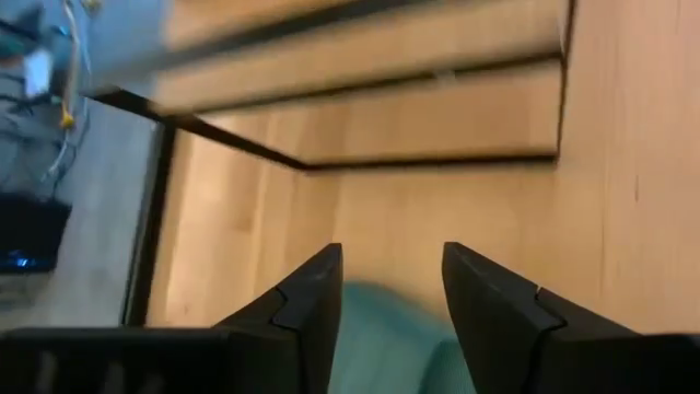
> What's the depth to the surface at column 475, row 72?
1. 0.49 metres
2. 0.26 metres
2.
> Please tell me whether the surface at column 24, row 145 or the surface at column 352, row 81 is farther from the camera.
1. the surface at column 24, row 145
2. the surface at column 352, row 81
1.
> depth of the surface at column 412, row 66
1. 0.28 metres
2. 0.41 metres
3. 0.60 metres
1.
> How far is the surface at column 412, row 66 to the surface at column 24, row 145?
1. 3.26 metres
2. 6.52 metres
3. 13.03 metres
1.
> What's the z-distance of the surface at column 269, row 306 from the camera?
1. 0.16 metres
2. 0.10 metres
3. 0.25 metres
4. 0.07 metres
4.
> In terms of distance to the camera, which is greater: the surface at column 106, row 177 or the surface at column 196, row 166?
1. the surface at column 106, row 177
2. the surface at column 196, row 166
1.
